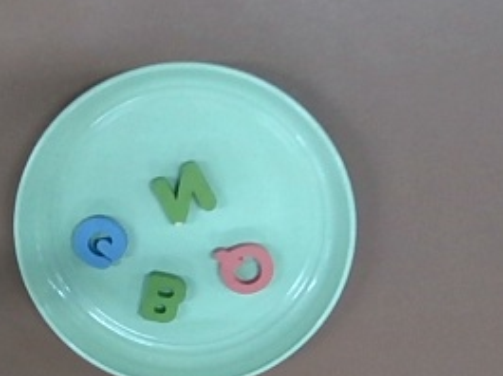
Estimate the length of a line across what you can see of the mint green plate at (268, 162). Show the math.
Actual size ≈ 19.7 cm
Opposite edges: (14, 225), (353, 225)
Apparent size = 353 − 14 = 339 px
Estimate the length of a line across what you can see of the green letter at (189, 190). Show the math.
Actual size ≈ 3.0 cm
Opposite edges: (162, 205), (205, 182)
Apparent size = √((205 − 162)² + (205 − 182)²) = 49 px
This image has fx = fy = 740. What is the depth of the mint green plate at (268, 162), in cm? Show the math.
Depth = focal length × actual size / apparent size = 740 × 19.7 / 339 = 43.0 cm
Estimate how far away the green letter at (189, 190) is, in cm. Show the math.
Depth = focal length × actual size / apparent size = 740 × 3.0 / 49 = 45.3 cm
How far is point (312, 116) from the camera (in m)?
0.429
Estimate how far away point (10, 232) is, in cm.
45.4
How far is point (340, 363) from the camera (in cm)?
48.2
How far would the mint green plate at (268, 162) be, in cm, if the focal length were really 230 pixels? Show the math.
Depth = focal length × actual size / apparent size = 230 × 19.7 / 339 = 13.4 cm
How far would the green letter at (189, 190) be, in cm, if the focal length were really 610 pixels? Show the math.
Depth = focal length × actual size / apparent size = 610 × 3.0 / 49 = 37.3 cm
